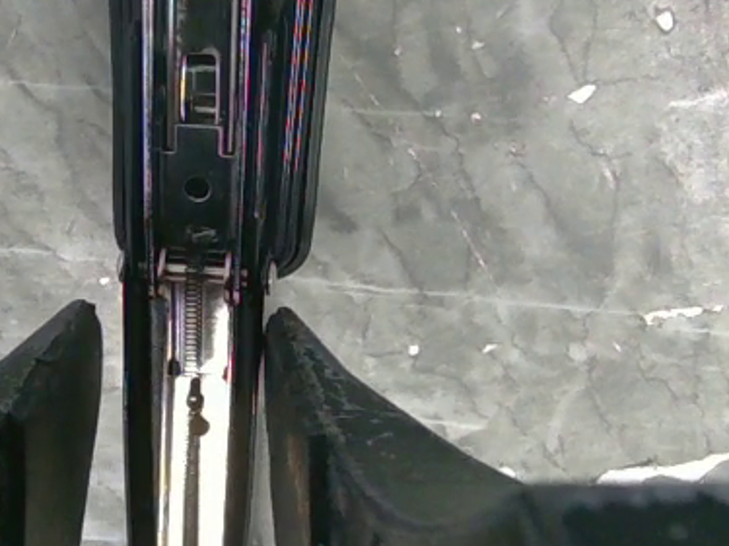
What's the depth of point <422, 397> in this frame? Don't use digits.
Eighteen centimetres

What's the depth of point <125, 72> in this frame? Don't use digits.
Twelve centimetres

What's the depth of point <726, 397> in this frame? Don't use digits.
Eighteen centimetres

